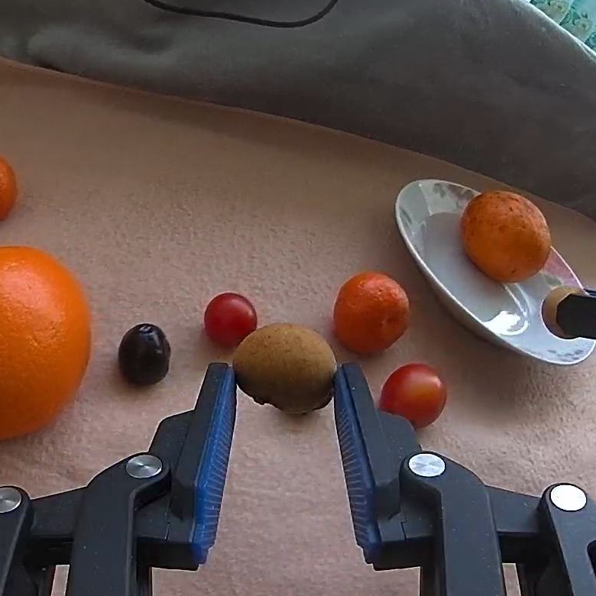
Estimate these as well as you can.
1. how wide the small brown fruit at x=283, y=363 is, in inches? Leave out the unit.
1.0
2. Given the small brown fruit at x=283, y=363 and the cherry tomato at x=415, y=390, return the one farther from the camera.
cherry tomato
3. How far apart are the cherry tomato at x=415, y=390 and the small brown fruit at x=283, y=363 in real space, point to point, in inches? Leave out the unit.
4.4
